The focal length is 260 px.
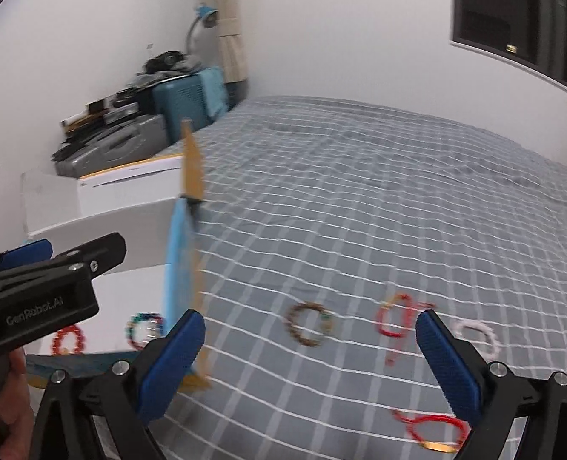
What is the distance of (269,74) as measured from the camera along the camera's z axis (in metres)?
1.15

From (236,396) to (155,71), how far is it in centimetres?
120.2

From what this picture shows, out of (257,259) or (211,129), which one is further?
(211,129)

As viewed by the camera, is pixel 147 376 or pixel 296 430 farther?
pixel 296 430

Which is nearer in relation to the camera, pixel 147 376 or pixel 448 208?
pixel 147 376

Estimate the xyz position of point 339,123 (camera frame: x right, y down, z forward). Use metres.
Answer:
(0.202, -0.406, 0.925)

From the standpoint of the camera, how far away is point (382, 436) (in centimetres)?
19.6

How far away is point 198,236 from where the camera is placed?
0.47 m

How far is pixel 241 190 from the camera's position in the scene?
0.61m

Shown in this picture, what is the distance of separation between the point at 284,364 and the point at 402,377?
14.0cm

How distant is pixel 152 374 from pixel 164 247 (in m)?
0.36

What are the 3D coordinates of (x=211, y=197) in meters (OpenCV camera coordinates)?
(-0.165, -0.076, 0.584)

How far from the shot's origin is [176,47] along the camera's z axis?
1031 millimetres

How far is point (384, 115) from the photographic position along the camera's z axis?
3.126 ft

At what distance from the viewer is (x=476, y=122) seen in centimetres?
84.2

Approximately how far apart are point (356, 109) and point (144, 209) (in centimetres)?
95.8

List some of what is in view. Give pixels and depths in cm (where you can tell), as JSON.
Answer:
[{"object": "grey checked bedspread", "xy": [391, 219], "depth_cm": 50.3}, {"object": "brown bead bracelet", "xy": [311, 324]}]

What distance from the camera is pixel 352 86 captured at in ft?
3.36
